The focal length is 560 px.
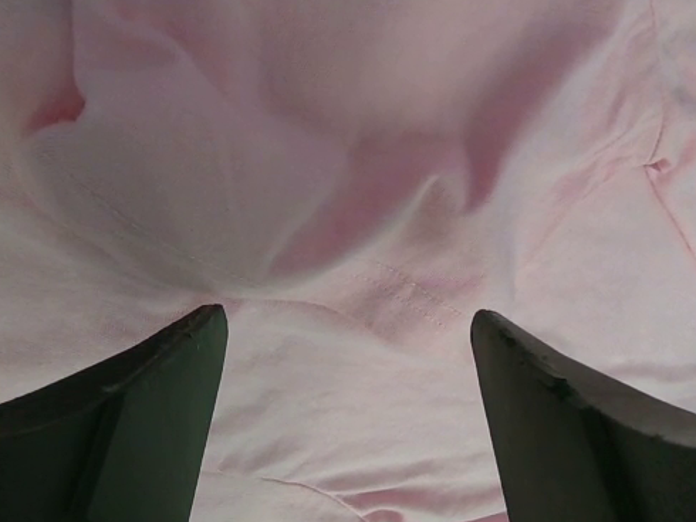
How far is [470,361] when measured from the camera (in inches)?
9.30

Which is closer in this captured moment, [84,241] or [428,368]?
[84,241]

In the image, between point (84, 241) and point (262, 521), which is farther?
point (262, 521)

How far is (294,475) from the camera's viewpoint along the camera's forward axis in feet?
0.767

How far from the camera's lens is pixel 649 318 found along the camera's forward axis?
0.910 ft

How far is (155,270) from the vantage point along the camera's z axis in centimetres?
15.4

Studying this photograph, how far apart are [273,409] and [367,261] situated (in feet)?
0.223

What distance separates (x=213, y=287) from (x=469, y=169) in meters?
0.088

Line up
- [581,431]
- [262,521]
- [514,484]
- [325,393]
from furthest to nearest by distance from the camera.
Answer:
1. [262,521]
2. [325,393]
3. [514,484]
4. [581,431]

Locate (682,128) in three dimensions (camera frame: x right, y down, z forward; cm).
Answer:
(12.7, -5.0, 20.5)

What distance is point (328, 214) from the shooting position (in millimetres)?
166

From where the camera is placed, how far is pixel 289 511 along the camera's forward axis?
0.246 m

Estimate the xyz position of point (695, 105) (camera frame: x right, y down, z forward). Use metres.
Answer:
(0.130, -0.058, 0.201)

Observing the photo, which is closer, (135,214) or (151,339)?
(151,339)

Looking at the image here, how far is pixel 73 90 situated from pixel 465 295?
0.480ft

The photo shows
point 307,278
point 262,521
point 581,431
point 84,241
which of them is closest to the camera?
point 581,431

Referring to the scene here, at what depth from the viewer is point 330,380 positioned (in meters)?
0.208

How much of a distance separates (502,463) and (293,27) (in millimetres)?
111

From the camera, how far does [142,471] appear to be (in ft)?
0.308

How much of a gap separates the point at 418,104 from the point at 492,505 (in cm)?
26.0

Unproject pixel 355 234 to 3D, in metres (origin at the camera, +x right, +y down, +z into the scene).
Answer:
(0.003, -0.008, 0.174)

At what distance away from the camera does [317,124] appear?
0.484ft

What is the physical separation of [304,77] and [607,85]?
4.14 inches
